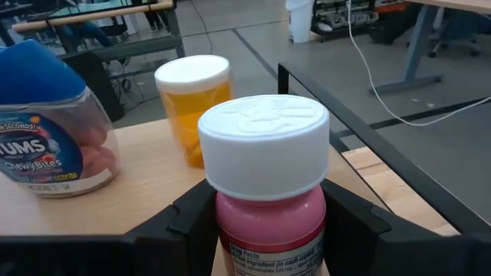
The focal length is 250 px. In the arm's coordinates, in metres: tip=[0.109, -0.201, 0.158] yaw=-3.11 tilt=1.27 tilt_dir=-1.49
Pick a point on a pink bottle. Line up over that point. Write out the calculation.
Pink bottle: pixel (268, 207)
Where the gripper would land: (267, 182)
Gap right in the image ≈ 0.000 m
Gap up in the image ≈ -0.030 m
Image right, in the arm's axes = (cos(yaw), sin(yaw)) = (cos(-3.11), sin(-3.11)) = (-1.000, -0.032)
Image up, in the arm's axes = (-sin(yaw), cos(yaw)) = (0.032, -1.000)
Move = gap right · image right + gap up · image up = 0.000 · (-1.000, -0.032) + (-0.030) · (0.032, -1.000) = (-0.001, 0.030) m
Goal = tip + move = (0.109, -0.201) + (-0.001, 0.030) = (0.108, -0.171) m
Distance to move = √((-0.001)² + 0.030²) = 0.030 m
Lined up before moving (within 0.02 m)? 0.030 ≥ 0.02, so no
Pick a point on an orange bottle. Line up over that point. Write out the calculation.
Orange bottle: pixel (194, 103)
Where the gripper would land: (267, 182)
Gap right in the image ≈ -0.037 m
Gap up in the image ≈ 0.053 m
Image right, in the arm's axes = (cos(yaw), sin(yaw)) = (cos(-3.11), sin(-3.11)) = (-1.000, -0.032)
Image up, in the arm's axes = (-sin(yaw), cos(yaw)) = (0.032, -1.000)
Move = gap right · image right + gap up · image up = -0.037 · (-1.000, -0.032) + 0.053 · (0.032, -1.000) = (0.039, -0.052) m
Goal = tip + move = (0.109, -0.201) + (0.039, -0.052) = (0.148, -0.253) m
Distance to move = √(0.039² + (-0.052)²) = 0.065 m
Lined up before moving (within 0.02 m)? 0.065 ≥ 0.02, so no
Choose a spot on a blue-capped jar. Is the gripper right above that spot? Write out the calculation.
Blue-capped jar: pixel (46, 131)
Where the gripper would land: (267, 182)
Gap right in the image ≈ -0.115 m
Gap up in the image ≈ 0.033 m
Image right, in the arm's axes = (cos(yaw), sin(yaw)) = (cos(-3.11), sin(-3.11)) = (-1.000, -0.032)
Image up, in the arm's axes = (-sin(yaw), cos(yaw)) = (0.032, -1.000)
Move = gap right · image right + gap up · image up = -0.115 · (-1.000, -0.032) + 0.033 · (0.032, -1.000) = (0.116, -0.029) m
Goal = tip + move = (0.109, -0.201) + (0.116, -0.029) = (0.225, -0.230) m
Distance to move = √(0.116² + (-0.029)²) = 0.120 m
Lined up (within 0.02 m)? 0.120 ≥ 0.02, so no
